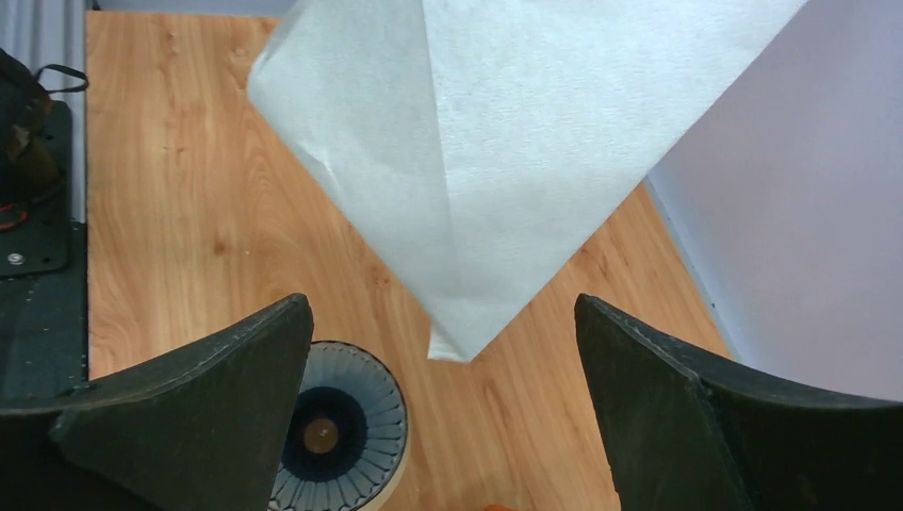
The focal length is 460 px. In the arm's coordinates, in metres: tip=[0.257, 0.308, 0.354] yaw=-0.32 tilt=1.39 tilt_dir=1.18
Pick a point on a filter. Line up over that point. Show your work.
Filter: at (346, 441)
Where the gripper would land: (428, 308)
Error right in the image: about 0.000 m
Error up in the image: about -0.020 m
Image right, in the arm's axes = (cos(yaw), sin(yaw)) = (cos(-0.32), sin(-0.32)) = (0.949, -0.315)
Image up, in the arm's axes = (-sin(yaw), cos(yaw)) = (0.315, 0.949)
Move = error right * image right + error up * image up = 0.000 * (0.949, -0.315) + (-0.020) * (0.315, 0.949) = (-0.006, -0.019) m
Target = tip + move = (0.257, 0.308) + (-0.006, -0.019) = (0.251, 0.289) m
Distance to move = sqrt((-0.006)^2 + (-0.019)^2) = 0.01992 m
Lined up already (within 0.02 m)? 0.01992 < 0.02, so yes
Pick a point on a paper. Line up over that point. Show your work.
Paper: at (478, 117)
Where the gripper would land: (428, 308)
Error right in the image: about -0.006 m (measured parallel to the ground, though from here the point appears right of the landing spot)
Error up in the image: about 0.022 m
Image right, in the arm's axes = (cos(yaw), sin(yaw)) = (cos(-0.32), sin(-0.32)) = (0.949, -0.315)
Image up, in the arm's axes = (-sin(yaw), cos(yaw)) = (0.315, 0.949)
Move = error right * image right + error up * image up = -0.006 * (0.949, -0.315) + 0.022 * (0.315, 0.949) = (0.001, 0.023) m
Target = tip + move = (0.257, 0.308) + (0.001, 0.023) = (0.258, 0.331) m
Distance to move = sqrt(0.001^2 + 0.023^2) = 0.023 m
Lined up already (within 0.02 m)? 0.023 >= 0.02, so no
